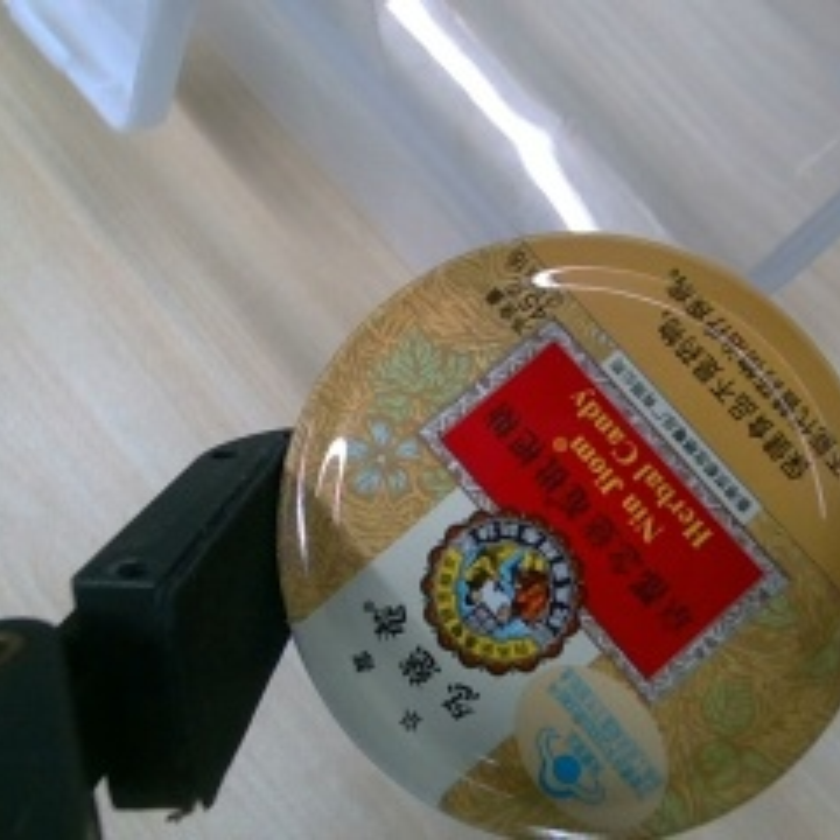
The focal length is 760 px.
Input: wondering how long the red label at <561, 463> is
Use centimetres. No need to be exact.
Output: 3 centimetres
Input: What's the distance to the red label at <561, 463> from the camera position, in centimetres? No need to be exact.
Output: 8 centimetres
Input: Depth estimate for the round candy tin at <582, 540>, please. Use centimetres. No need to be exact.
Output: 8 centimetres
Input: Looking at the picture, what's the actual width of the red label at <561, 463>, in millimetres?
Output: 14 millimetres
